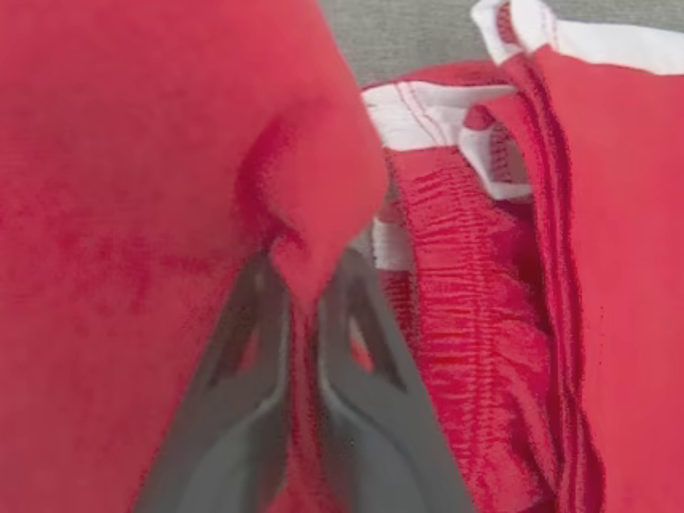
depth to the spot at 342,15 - 24.9 cm
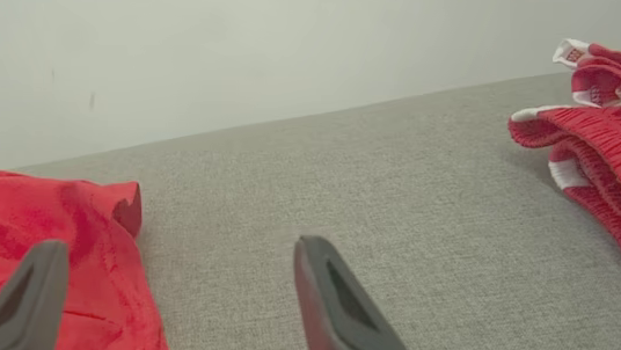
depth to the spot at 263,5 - 59.6 cm
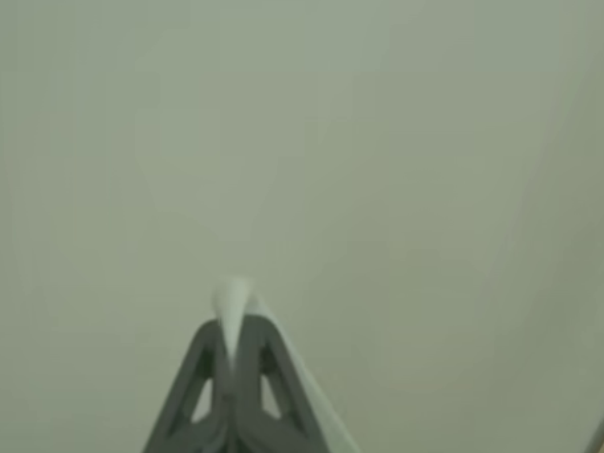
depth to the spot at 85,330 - 48.8 cm
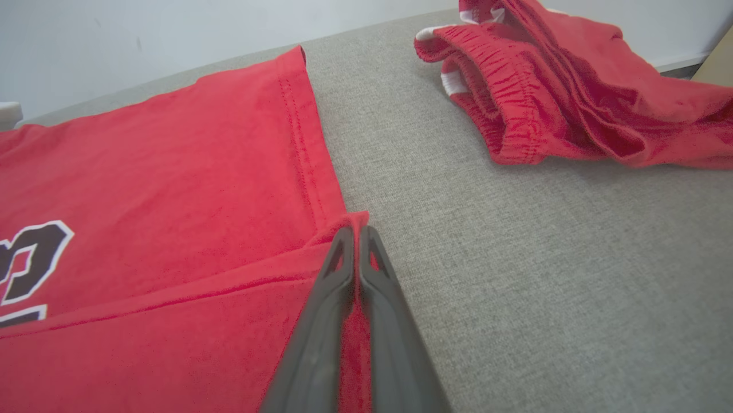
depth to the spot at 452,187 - 14.8 cm
